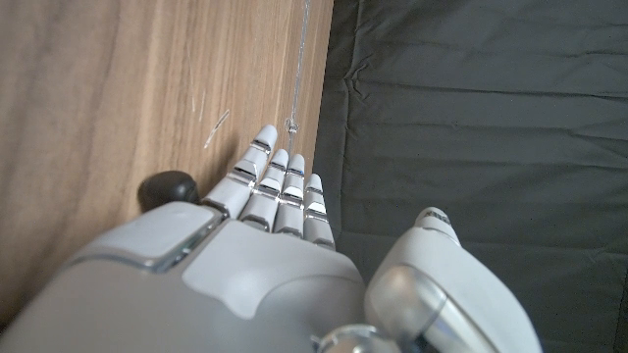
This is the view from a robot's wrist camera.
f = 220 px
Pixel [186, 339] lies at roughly 45 mm from the camera.
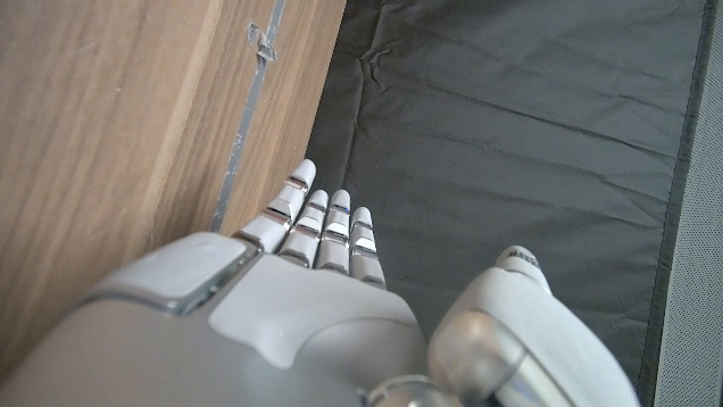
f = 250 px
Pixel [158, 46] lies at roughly 133 mm from the camera.
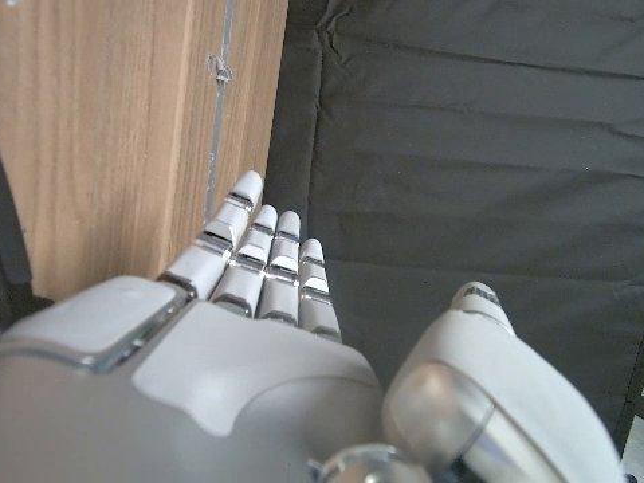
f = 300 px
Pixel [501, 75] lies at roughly 579 mm from the camera.
